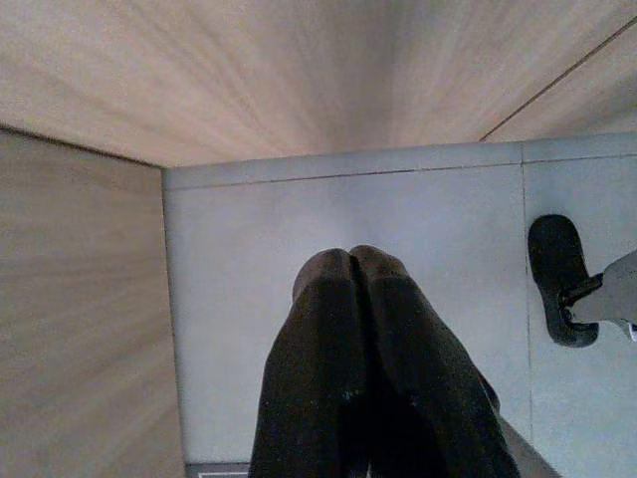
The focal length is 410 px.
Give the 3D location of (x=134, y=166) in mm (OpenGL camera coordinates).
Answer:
(-265, 108, -576)

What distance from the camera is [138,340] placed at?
0.582 m

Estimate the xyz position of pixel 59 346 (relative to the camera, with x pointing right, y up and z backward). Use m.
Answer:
(-0.278, -0.113, -0.428)

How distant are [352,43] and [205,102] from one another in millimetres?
152

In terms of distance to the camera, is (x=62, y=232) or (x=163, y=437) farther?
(x=163, y=437)

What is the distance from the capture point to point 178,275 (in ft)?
2.229

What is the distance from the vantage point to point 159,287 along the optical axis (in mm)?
643

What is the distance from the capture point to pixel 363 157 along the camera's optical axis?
0.616 meters

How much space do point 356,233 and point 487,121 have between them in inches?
10.02

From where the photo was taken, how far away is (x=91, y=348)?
47.5cm

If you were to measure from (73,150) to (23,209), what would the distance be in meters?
0.094

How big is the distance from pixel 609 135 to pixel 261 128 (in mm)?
506

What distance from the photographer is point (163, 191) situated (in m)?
0.668

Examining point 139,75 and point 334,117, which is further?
point 334,117

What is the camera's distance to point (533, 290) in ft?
1.990

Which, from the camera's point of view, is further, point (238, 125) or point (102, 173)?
point (102, 173)

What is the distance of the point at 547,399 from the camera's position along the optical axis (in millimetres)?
614

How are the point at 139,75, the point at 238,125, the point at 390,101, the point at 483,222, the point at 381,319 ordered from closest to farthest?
the point at 381,319 < the point at 139,75 < the point at 390,101 < the point at 238,125 < the point at 483,222

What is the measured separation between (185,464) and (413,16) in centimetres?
77.2

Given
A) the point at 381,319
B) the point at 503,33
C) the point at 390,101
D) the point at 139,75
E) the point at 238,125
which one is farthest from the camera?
the point at 238,125

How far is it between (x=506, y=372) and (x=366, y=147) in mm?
414

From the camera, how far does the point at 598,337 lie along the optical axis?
597 mm

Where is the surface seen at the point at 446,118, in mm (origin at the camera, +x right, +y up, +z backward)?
(140, 133, -423)
